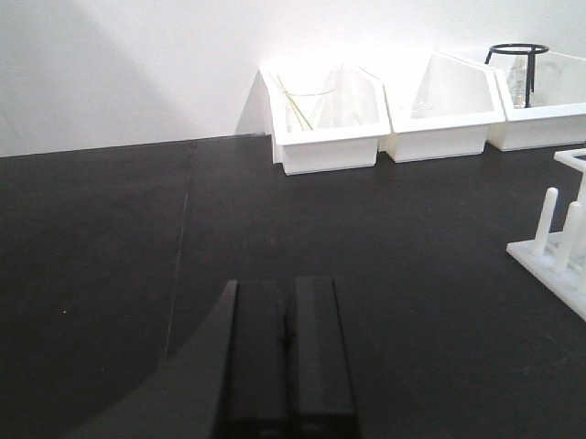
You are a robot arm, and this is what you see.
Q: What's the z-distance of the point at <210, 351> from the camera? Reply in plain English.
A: About 0.083 m from the camera.
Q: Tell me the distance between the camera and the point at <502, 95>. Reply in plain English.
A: Its depth is about 0.630 m.
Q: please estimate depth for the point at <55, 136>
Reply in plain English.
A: The depth is 0.787 m.
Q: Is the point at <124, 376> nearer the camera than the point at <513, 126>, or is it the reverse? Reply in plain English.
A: It looks like the point at <124, 376> is nearer.
